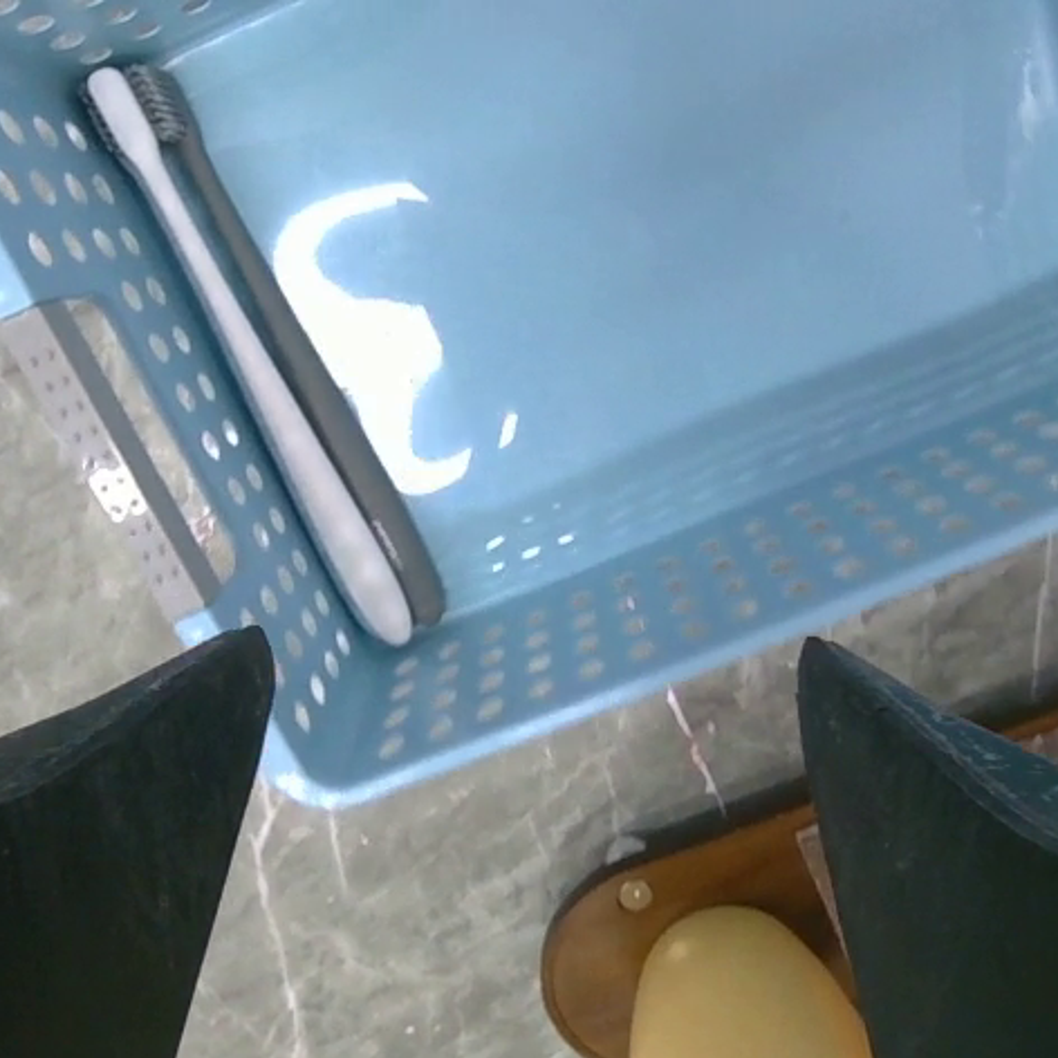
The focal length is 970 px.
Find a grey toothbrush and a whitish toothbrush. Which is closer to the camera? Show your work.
Grey toothbrush: pixel (155, 88), depth ≈ 26.3 cm
Whitish toothbrush: pixel (339, 527), depth ≈ 30.1 cm
Comparison: 26.3 < 30.1
Closer to the camera: grey toothbrush
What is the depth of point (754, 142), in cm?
28.7
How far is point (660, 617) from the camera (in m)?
0.276
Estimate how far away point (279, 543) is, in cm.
28.8
